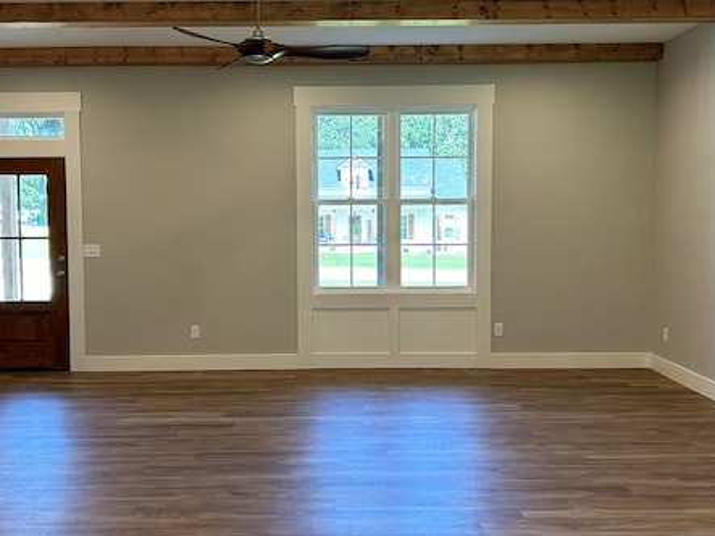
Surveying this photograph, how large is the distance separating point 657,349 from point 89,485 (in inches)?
199

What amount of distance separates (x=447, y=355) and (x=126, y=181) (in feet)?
11.4

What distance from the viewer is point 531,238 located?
6.29 meters

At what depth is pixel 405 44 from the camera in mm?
5879

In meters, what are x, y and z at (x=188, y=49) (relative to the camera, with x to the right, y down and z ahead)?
(-1.52, -1.96, 5.83)

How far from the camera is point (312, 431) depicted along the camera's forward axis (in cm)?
440

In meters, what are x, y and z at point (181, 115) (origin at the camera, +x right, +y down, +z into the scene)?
(-1.65, -1.43, 6.11)

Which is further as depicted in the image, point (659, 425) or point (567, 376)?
point (567, 376)

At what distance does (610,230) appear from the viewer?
6309 mm

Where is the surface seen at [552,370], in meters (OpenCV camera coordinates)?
(1.82, 0.96, 6.25)

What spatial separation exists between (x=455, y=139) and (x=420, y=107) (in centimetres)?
47

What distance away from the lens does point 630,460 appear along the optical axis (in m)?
3.89

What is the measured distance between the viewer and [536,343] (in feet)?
20.9

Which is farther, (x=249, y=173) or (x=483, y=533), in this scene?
(x=249, y=173)

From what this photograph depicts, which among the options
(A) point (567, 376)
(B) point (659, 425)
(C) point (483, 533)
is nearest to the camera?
(C) point (483, 533)

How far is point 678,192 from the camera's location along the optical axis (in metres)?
5.82

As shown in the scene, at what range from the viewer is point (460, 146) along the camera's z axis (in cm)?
638

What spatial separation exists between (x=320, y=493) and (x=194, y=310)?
3209mm

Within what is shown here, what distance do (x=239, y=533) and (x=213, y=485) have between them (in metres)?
0.59

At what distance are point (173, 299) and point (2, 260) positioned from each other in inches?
64.8

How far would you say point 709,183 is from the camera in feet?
17.4

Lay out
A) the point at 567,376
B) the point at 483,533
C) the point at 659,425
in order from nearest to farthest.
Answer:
the point at 483,533 < the point at 659,425 < the point at 567,376

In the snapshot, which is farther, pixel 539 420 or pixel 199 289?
pixel 199 289
